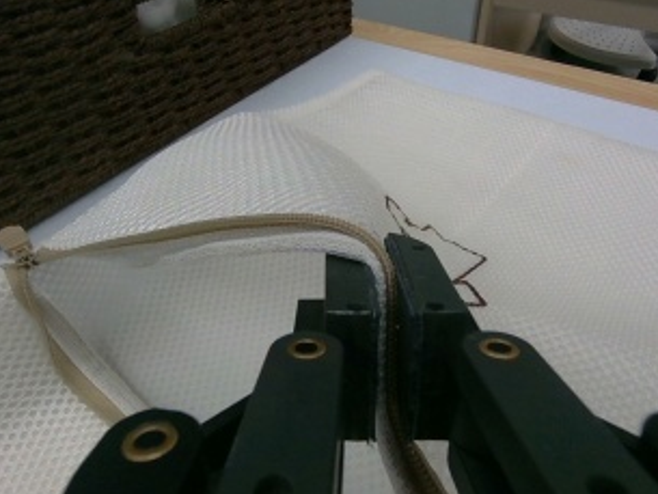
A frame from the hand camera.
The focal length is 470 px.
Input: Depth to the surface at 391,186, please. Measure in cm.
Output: Approximately 27.4 centimeters
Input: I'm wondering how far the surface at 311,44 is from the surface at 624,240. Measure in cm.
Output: Approximately 28.9 centimeters
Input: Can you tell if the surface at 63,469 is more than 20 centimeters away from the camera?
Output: Nope
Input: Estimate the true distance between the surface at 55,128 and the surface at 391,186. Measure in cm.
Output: Approximately 19.1 centimeters
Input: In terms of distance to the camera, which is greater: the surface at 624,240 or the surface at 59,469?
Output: The surface at 624,240
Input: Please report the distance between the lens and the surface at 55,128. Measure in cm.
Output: Approximately 26.0 centimeters
